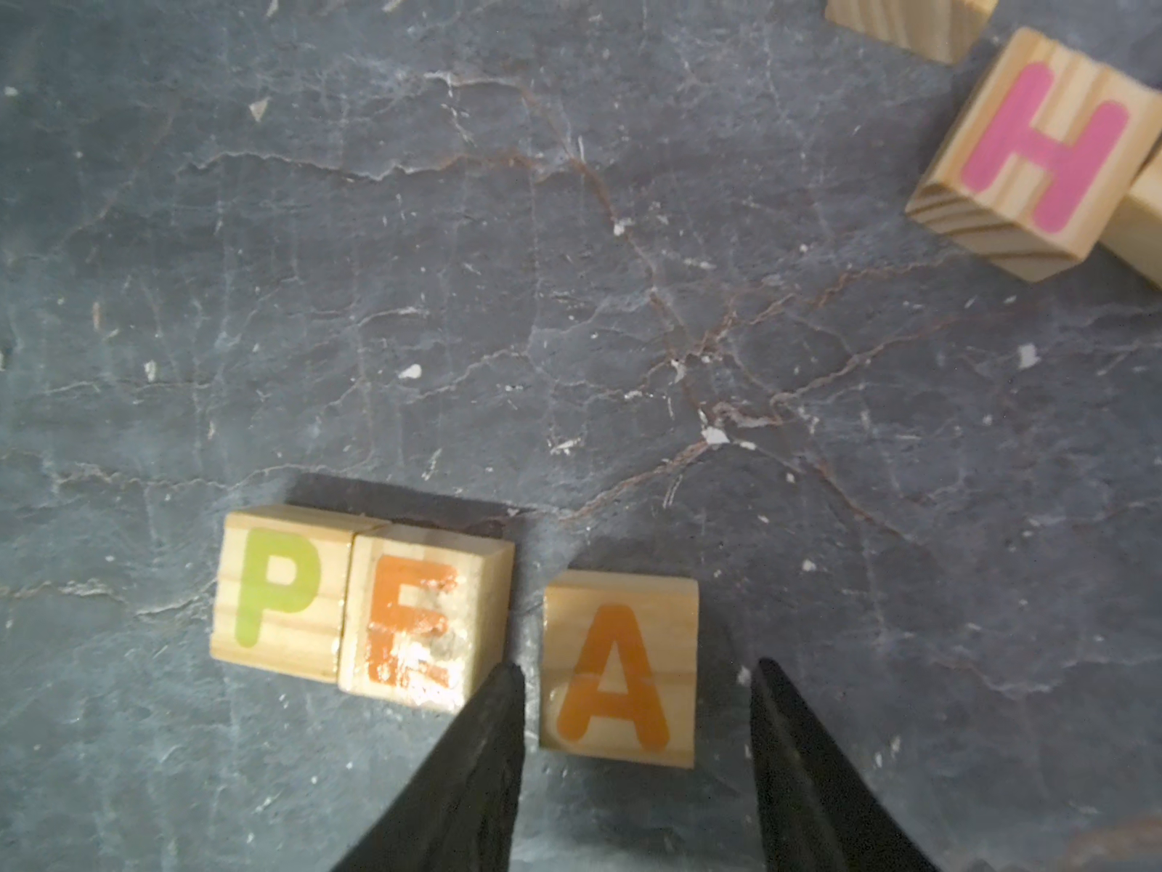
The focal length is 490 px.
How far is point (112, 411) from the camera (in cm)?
12.5
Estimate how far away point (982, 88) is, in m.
0.09
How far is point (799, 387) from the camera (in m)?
0.10
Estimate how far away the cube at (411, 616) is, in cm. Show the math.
Real size ≈ 3.2 cm
Edges: (346, 609), (505, 628)
Size in the image = √((505 − 346)² + (628 − 609)²) = 160 px
Depth = focal length × real size / size in the image = 490 × 3.2 / 160 = 9.8 cm
